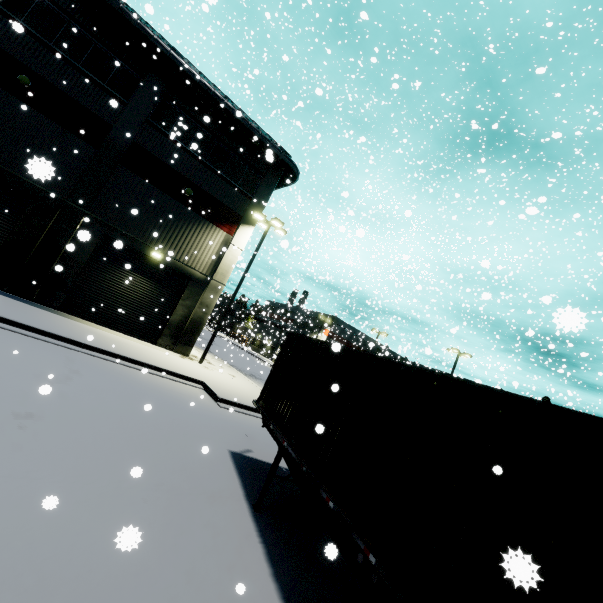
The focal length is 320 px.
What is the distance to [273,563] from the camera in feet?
16.9

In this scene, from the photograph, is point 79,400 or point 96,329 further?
point 96,329

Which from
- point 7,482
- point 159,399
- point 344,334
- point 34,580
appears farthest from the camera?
point 344,334

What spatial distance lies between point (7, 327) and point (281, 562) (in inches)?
434

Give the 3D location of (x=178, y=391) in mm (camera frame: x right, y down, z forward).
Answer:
(-4677, 3402, 12382)

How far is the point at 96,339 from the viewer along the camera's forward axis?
13.5 metres

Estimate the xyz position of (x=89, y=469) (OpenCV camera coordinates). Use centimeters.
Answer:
(-348, 275, 539)

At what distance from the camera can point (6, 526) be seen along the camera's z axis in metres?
3.74

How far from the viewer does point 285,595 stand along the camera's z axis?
460cm

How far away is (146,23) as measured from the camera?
1619 cm

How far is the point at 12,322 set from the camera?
10.8 metres

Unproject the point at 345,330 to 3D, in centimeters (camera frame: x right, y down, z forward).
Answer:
(736, 470, 5317)

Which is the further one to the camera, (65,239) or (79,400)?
(65,239)

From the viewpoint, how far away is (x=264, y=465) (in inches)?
352

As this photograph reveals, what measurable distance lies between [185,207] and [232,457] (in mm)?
14766

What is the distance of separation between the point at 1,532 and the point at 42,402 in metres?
3.90

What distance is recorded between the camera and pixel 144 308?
1838cm

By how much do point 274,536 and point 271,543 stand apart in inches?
9.7

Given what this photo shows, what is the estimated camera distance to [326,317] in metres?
49.7

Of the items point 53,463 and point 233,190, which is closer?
point 53,463

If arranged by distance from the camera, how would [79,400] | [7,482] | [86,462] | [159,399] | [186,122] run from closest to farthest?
[7,482] < [86,462] < [79,400] < [159,399] < [186,122]

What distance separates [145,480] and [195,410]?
531 centimetres

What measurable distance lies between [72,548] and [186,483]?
8.44 ft
